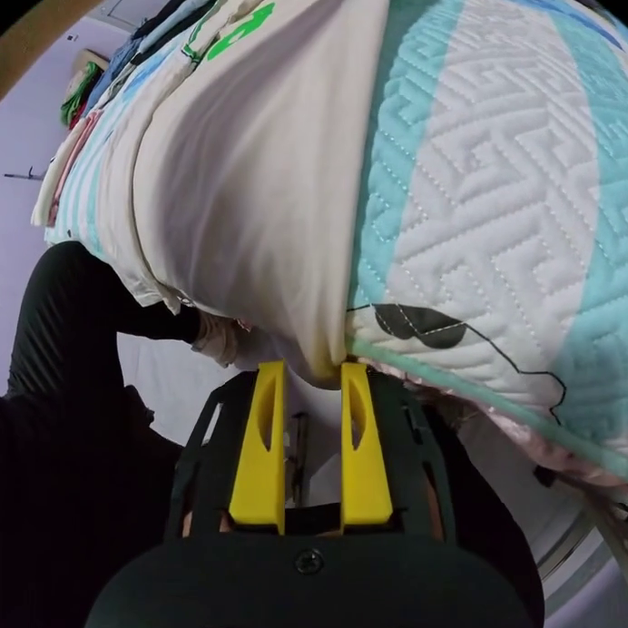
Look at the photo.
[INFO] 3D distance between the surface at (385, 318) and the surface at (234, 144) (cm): 14.5
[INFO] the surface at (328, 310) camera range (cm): 13.4
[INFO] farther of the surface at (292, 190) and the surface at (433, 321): surface at (292, 190)
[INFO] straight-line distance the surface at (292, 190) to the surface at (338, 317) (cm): 7.1
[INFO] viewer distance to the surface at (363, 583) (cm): 3.1
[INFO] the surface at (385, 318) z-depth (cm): 11.8
